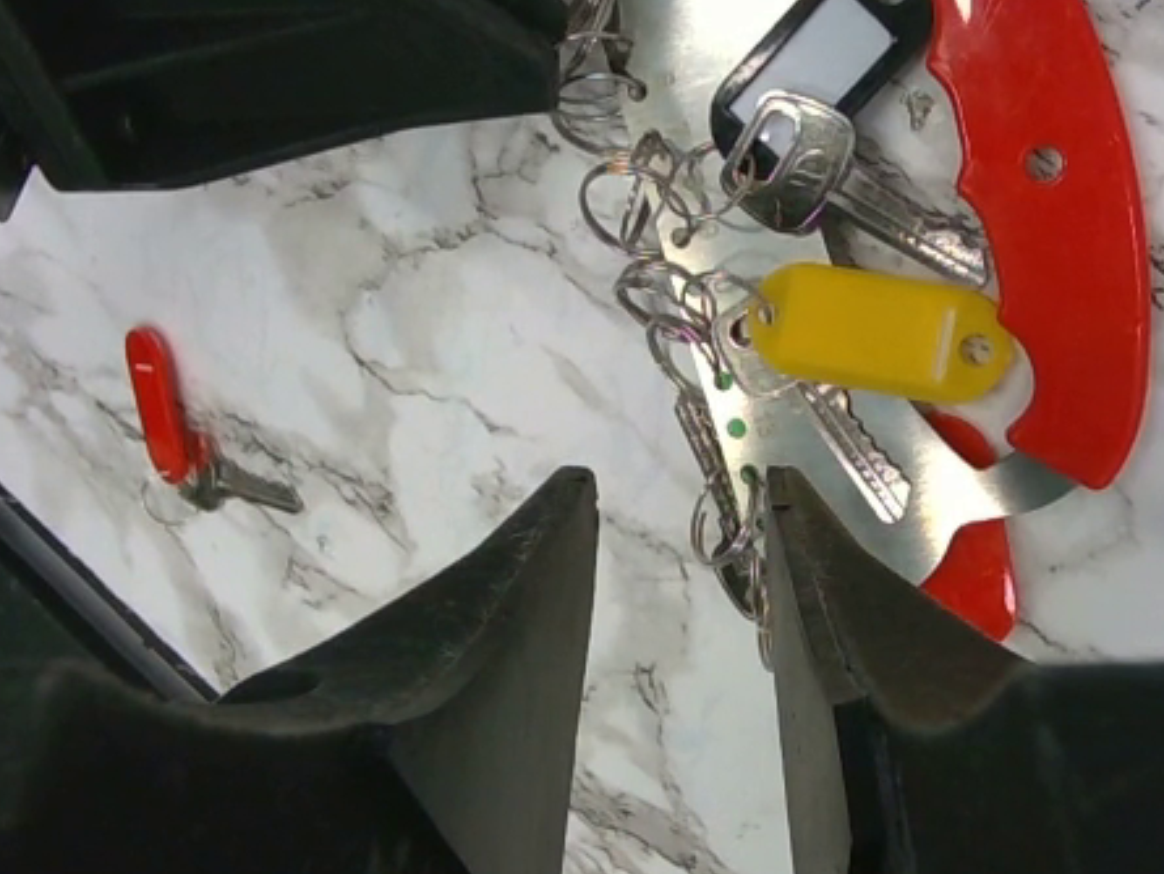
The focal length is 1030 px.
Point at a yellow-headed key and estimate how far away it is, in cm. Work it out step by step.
Pixel: (848, 328)
Edges: (763, 314), (1014, 355)
Size in pixels = sqrt((1014 - 763)**2 + (355 - 314)**2) = 254 px
Real size ~ 4.7 cm
Distance = focal length * real size / size in pixels = 1030 * 4.7 / 254 = 19.1 cm
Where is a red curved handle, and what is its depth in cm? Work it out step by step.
Pixel: (1016, 58)
Edges: (964, 170), (1126, 128)
Size in pixels = sqrt((1126 - 964)**2 + (170 - 128)**2) = 167 px
Real size ~ 2.7 cm
Distance = focal length * real size / size in pixels = 1030 * 2.7 / 167 = 16.7 cm
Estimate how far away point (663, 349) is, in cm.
22.7
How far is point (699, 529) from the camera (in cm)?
23.4
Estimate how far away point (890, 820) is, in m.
0.05
